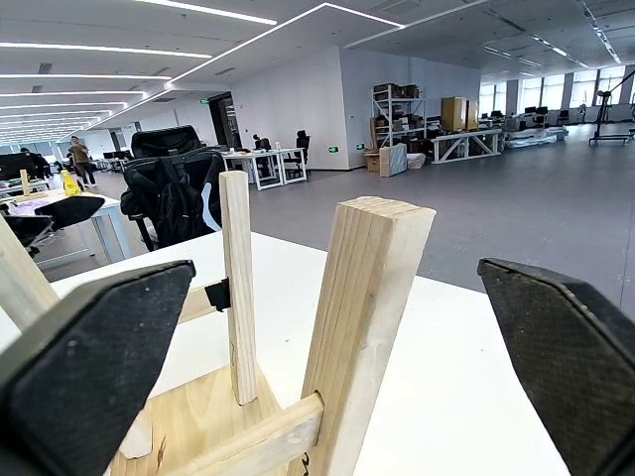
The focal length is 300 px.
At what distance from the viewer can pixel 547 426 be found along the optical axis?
0.221ft

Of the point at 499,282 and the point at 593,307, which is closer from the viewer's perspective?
the point at 593,307

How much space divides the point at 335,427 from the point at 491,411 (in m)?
0.234

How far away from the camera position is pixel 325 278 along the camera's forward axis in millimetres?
129

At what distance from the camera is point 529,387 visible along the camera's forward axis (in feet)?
0.245

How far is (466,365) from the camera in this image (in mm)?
340

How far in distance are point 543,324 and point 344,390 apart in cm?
7.4

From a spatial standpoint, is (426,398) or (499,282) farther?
(426,398)

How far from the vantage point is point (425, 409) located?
0.295 m

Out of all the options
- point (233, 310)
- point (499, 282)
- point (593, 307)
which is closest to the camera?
point (593, 307)

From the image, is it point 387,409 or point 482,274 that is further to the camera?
point 387,409

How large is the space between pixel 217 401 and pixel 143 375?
0.287 m

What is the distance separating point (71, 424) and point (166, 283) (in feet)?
0.127

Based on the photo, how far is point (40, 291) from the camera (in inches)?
6.21

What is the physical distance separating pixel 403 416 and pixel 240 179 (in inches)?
10.22

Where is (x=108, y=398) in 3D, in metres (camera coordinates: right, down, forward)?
(-0.045, 0.030, 0.061)

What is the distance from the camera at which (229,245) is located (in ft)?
0.672

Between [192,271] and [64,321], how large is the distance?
0.151 ft

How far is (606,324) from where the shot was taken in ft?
0.180

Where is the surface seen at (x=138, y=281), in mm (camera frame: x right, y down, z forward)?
(-45, 7, 72)

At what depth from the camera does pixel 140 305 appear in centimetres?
7.2

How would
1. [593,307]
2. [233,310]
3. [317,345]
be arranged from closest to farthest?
1. [593,307]
2. [317,345]
3. [233,310]

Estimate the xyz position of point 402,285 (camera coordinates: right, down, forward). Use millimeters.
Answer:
(26, 11, 105)
